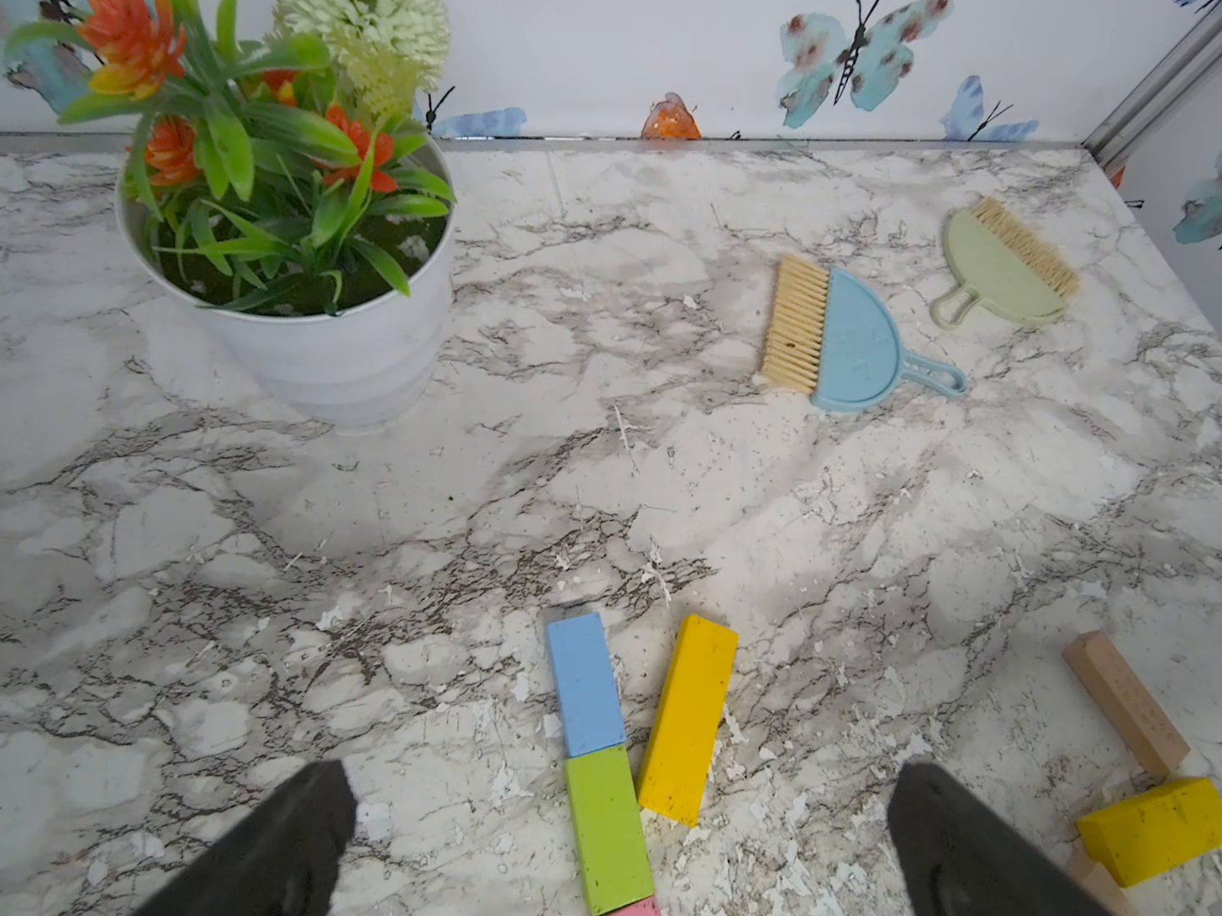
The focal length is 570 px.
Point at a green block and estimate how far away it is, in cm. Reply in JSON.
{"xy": [611, 842], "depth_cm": 25.5}
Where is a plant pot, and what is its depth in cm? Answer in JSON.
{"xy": [348, 365], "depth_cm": 24.8}
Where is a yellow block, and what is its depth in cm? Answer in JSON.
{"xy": [1171, 824], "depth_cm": 31.3}
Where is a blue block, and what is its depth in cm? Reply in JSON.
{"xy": [588, 695], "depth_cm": 27.8}
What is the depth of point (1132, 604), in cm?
38.2
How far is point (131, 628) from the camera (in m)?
0.263
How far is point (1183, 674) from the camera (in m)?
0.369
